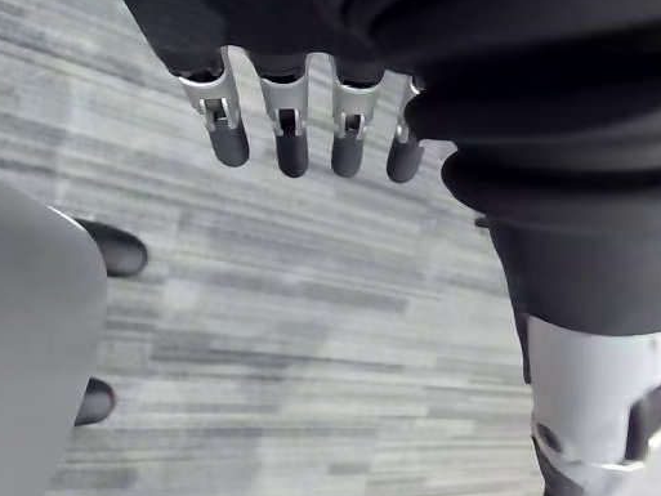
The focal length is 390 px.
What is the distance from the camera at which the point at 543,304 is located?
0.076 meters

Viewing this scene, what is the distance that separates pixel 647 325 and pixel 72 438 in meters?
0.728

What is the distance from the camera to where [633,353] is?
72 mm

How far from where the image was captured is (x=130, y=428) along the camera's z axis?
0.611 m

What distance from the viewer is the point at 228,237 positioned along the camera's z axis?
25.50 inches

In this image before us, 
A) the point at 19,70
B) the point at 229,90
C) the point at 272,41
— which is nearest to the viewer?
the point at 272,41

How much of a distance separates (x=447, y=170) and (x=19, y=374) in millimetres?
156

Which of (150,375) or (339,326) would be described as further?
(339,326)

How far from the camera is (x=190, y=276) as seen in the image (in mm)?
628

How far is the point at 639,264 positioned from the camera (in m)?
0.061

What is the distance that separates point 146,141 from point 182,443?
49.2cm

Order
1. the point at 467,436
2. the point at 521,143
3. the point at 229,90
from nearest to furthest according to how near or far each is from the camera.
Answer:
the point at 521,143 < the point at 229,90 < the point at 467,436

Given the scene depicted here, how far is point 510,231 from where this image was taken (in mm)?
72

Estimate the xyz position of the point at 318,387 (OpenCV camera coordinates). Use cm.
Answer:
(-2.2, 26.9, 75.1)

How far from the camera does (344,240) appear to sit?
74.2cm

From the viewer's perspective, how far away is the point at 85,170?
55.2cm

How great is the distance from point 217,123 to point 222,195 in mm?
514

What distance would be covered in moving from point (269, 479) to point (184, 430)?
19.7cm

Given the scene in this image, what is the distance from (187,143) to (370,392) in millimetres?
587

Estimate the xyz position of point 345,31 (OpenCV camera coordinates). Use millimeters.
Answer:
(3, -40, 74)

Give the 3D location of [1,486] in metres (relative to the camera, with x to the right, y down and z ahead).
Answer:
(-0.122, 0.088, 0.141)

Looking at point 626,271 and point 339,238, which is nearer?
point 626,271

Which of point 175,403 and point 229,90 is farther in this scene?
point 175,403
